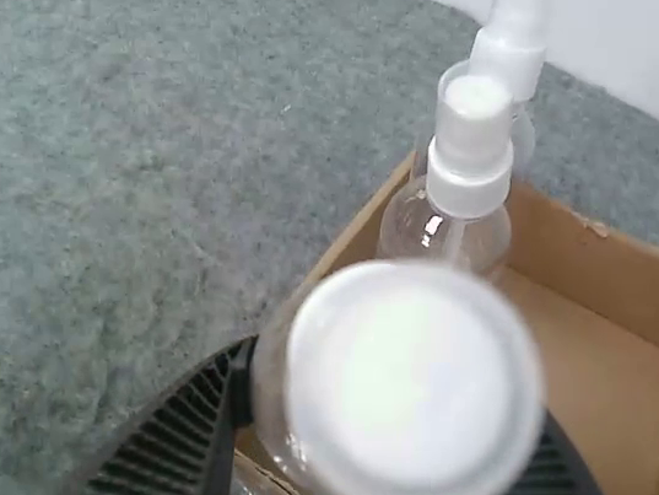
Is the cardboard box near (614, 355) less than 60 cm from the camera? Answer yes or no. Answer: yes
distance the surface at (471, 32) and the cardboard box near (614, 355)
Answer in centimeters. Answer: I get 23.8 cm.
Give the depth of the surface at (620, 226) relative to the camera. Answer in centimeters. Answer: Around 29.2 cm.
Work out how far the surface at (352, 176) is from the camera's viewpoint. Answer in centimeters. Answer: 30.3 cm, roughly.
How far from the camera would you say the surface at (644, 210) is? Answer in centimeters. Answer: The camera is 29.9 cm from the surface at (644, 210).
what is distance of the surface at (142, 120) to the camera
Answer in centimeters. Answer: Maybe 31.8 cm.
The surface at (150, 345) — depth? Answer in centimeters. Answer: I'd estimate 24.1 cm.
Give me the range from the camera to the surface at (177, 154). Answer in centimeters. Answer: Looks like 30.5 cm.
